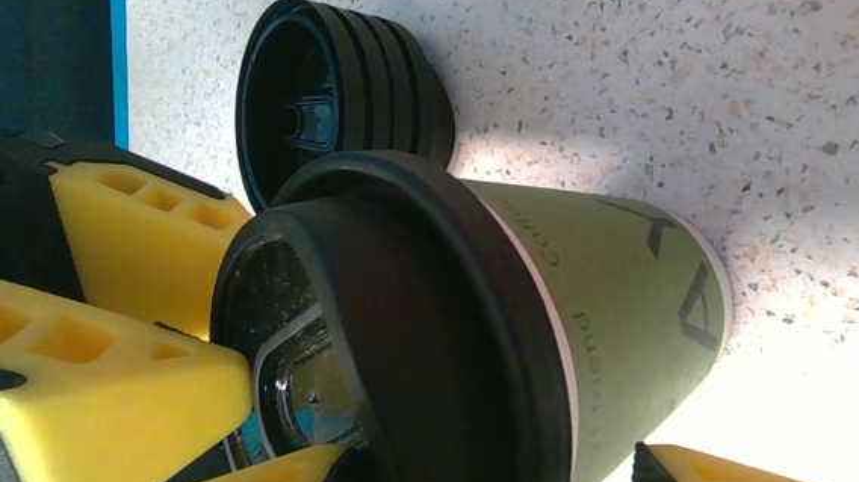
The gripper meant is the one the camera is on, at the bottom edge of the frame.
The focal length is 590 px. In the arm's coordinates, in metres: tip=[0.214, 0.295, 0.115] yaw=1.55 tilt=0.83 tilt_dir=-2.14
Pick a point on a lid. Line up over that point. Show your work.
Lid: pixel (334, 80)
Spot straight below the gripper: (494, 473)
Offset right in the image ≈ -0.114 m
Offset up in the image ≈ 0.087 m
Image right, in the arm's axes = (cos(yaw), sin(yaw)) = (cos(1.55), sin(1.55)) = (0.021, 1.000)
Image up, in the arm's axes = (-sin(yaw), cos(yaw)) = (-1.000, 0.021)
Move = offset right × image right + offset up × image up = -0.114 × (0.021, 1.000) + 0.087 × (-1.000, 0.021) = (-0.089, -0.112) m
Target = tip + move = (0.214, 0.295) + (-0.089, -0.112) = (0.125, 0.183) m
Length of the move = √((-0.089)² + (-0.112)²) = 0.143 m
Lined up before moving (within 0.02 m)? 0.143 ≥ 0.02, so no
